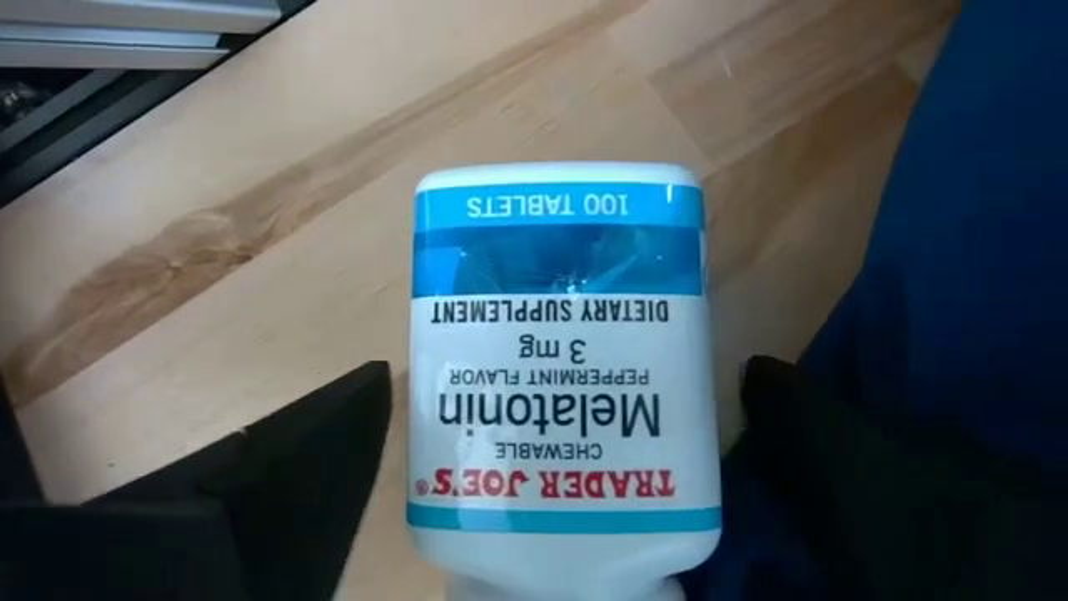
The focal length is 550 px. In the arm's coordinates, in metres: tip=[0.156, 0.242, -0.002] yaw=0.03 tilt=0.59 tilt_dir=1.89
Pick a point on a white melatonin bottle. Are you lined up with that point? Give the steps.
White melatonin bottle: at (566, 336)
Where the gripper would land: (582, 392)
Error right in the image ≈ 0.000 m
Error up in the image ≈ 0.008 m
Image right, in the arm's axes = (cos(yaw), sin(yaw)) = (cos(0.03), sin(0.03)) = (1.000, 0.030)
Image up, in the arm's axes = (-sin(yaw), cos(yaw)) = (-0.030, 1.000)
Move = error right * image right + error up * image up = 0.000 * (1.000, 0.030) + 0.008 * (-0.030, 1.000) = (0.000, 0.008) m
Goal = tip + move = (0.156, 0.242) + (0.000, 0.008) = (0.156, 0.250) m
Distance to move = sqrt(0.000^2 + 0.008^2) = 0.008 m
Lined up (within 0.02 m)? 0.008 < 0.02, so yes
